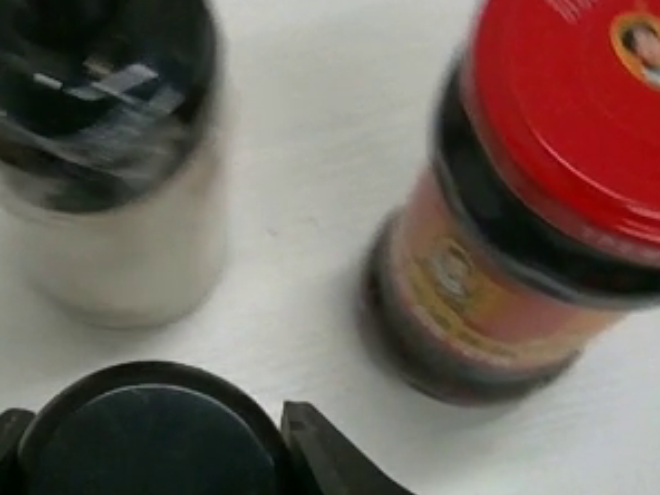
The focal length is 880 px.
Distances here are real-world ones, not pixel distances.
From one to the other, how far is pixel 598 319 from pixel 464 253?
3.1cm

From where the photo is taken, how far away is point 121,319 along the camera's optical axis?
25.5 cm

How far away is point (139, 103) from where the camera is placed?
0.169m

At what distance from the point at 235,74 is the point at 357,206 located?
0.205 feet

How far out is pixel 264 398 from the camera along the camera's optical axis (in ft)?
0.859

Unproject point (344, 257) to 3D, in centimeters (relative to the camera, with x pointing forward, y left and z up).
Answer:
(28.3, -0.4, -0.3)

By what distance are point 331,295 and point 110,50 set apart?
0.431ft

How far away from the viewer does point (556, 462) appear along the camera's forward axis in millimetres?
266

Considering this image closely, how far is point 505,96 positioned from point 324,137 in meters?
0.151

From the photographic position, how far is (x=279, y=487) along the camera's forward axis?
11.7 centimetres

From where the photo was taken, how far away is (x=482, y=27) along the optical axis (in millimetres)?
156

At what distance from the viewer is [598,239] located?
0.148 metres

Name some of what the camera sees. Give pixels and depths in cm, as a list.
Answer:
- white bottle [92,150]: 16.8 cm
- red-cap jar [654,83]: 15.3 cm

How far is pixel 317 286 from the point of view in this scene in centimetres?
27.8

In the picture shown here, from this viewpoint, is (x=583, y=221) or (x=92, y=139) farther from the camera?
(x=92, y=139)

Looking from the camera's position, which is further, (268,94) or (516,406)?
(268,94)

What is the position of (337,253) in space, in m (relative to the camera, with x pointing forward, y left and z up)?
(0.283, -0.002, -0.002)

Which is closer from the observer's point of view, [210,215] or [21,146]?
[21,146]
